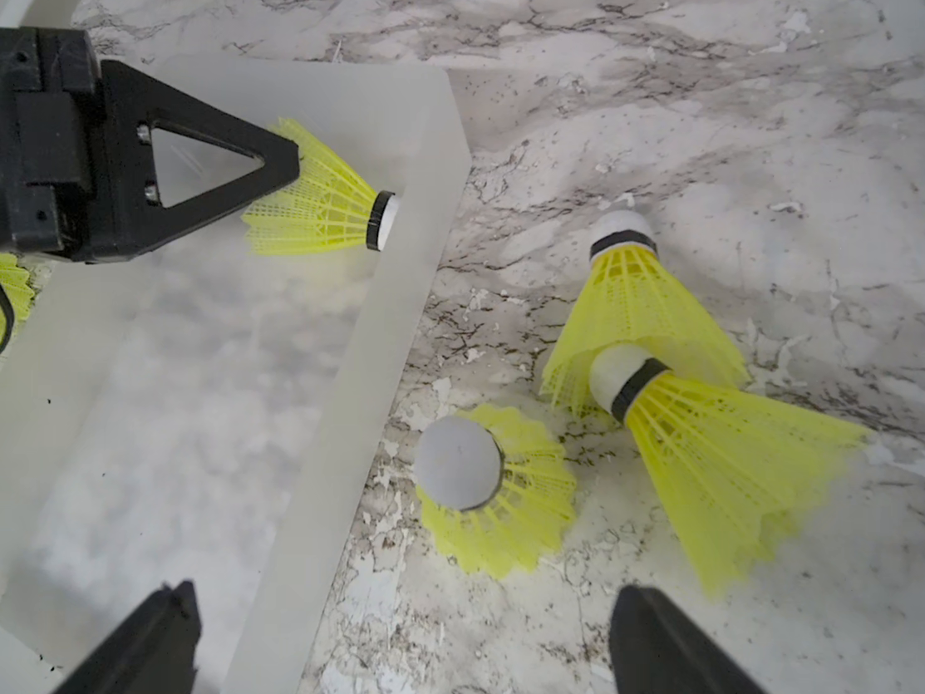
[request] If the pinched shuttlecock at pixel x=741, y=455 were reflected across the gripper in the camera view, which side of the gripper would it end up on, right or left?
A: right B: left
[reply] B
[request] With only leftward moves allowed in the camera's view, which of the neon yellow-green plastic shuttlecock at pixel x=492, y=475 or the pinched shuttlecock at pixel x=741, y=455 should be moved to close the gap between them?
A: the pinched shuttlecock B: the neon yellow-green plastic shuttlecock
[reply] A
